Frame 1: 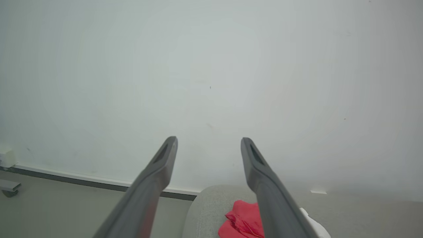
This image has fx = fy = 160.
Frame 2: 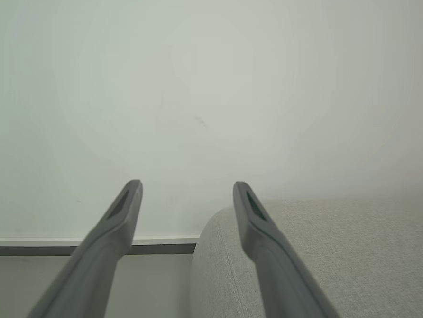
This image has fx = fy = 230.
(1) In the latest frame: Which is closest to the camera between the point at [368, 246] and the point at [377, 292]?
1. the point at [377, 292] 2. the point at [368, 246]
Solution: 1
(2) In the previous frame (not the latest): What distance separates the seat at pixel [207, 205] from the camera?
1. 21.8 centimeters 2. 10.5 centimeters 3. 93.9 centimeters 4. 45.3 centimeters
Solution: 4
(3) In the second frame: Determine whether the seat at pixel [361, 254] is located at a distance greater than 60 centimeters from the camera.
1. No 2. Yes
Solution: 1
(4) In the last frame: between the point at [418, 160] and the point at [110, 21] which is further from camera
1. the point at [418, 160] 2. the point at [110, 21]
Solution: 1
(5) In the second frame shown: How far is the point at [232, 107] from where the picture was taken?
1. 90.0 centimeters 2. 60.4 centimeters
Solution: 2
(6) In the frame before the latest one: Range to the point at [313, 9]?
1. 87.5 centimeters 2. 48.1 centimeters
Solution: 2
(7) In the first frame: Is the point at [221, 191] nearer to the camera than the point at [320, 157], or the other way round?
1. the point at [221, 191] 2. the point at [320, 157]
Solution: 1
